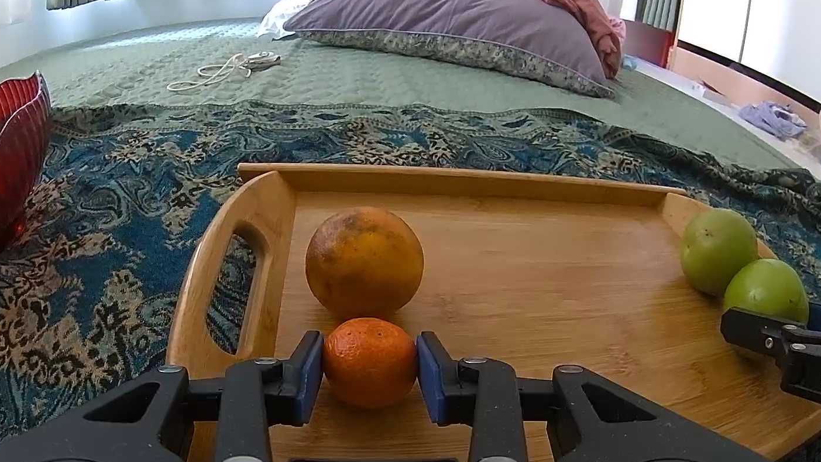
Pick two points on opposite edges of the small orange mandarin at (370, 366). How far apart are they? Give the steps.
Physical span ≈ 3.1 cm
Edges: (370, 317), (370, 409)
Span in pixels = 409 - 317 = 92 px
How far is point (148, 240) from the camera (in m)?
0.242
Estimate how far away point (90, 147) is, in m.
0.368
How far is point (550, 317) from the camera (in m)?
0.205
